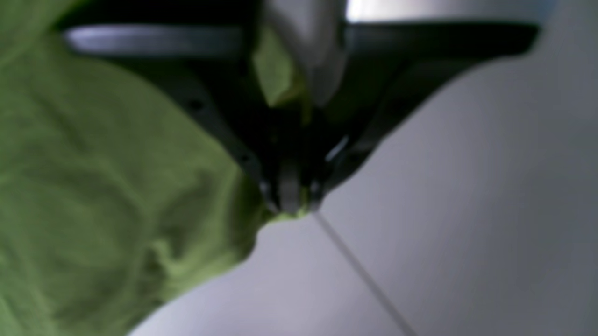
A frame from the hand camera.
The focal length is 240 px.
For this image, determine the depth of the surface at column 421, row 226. The depth is 127 millimeters.
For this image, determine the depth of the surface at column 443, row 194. The depth is 125 millimeters.
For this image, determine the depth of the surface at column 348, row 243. The depth is 128 millimeters.
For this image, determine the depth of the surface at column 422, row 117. The depth is 120 millimeters.
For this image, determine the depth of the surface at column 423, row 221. The depth is 127 millimeters.
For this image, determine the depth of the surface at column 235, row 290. The depth is 132 millimeters.
